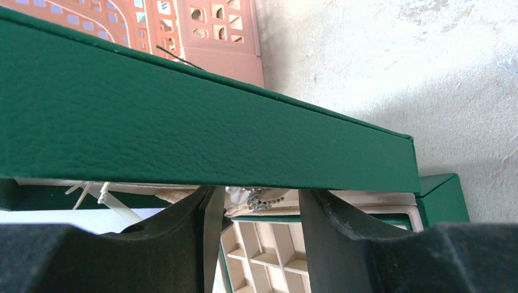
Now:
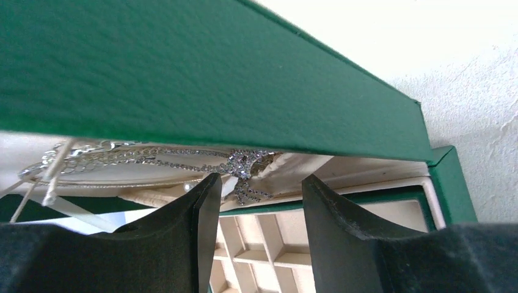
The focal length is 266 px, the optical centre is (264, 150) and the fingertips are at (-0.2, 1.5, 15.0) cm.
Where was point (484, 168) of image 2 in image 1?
[485, 198]
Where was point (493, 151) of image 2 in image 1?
[494, 181]
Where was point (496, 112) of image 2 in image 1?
[498, 144]
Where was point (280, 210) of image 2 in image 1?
[291, 221]
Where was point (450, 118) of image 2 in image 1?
[454, 147]
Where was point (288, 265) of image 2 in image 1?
[298, 271]
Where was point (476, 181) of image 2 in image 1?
[477, 209]
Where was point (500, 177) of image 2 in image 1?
[501, 207]
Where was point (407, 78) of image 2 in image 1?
[415, 106]
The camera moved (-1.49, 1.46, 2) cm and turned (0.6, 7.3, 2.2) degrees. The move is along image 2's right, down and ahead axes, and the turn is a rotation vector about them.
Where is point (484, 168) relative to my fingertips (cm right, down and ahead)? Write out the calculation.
Match in image 1: (485, 198)
Lens distortion: small
Without the rotation = (485, 198) rotated by (-0.6, -7.3, -2.2) degrees = (435, 189)
Shift in x = 435 − 484 = -49 px
Pixels from centre = 435 − 264 = 171 px
Depth = (focal length × move right − pixels from centre × move ahead) ÷ shift = (266 × (-1.49) − 171 × 2) ÷ (-49) = (-396.34 − 342) ÷ (-49) = -738.34 ÷ (-49) = 15.1 cm
Right of the camera ≈ 12.7 cm
Down from the camera ≈ 1.0 cm
From the fingertips = (right, down, depth) − fingertips = (12.7, 1.0, 15.1) − (-0.2, 1.5, 15.0) = (12.9, -0.5, 0.1) cm
If I closed now, would that point be between the fingertips? no
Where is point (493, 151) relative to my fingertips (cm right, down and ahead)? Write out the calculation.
Match in image 1: (494, 181)
Lens distortion: small
Without the rotation = (494, 181) rotated by (-0.6, -7.3, -2.2) degrees = (442, 173)
Shift in x = 442 − 493 = -51 px
Pixels from centre = 442 − 264 = 178 px
Depth = (focal length × move right − pixels from centre × move ahead) ÷ shift = (266 × (-1.49) − 178 × 2) ÷ (-51) = (-396.34 − 356) ÷ (-51) = -752.34 ÷ (-51) = 14.8 cm
Right of the camera ≈ 13.0 cm
Down from the camera ≈ 0.0 cm
From the fingertips = (right, down, depth) − fingertips = (13.0, 0.0, 14.8) − (-0.2, 1.5, 15.0) = (13.2, -1.5, -0.2) cm
If I closed now, would that point be between the fingertips? no
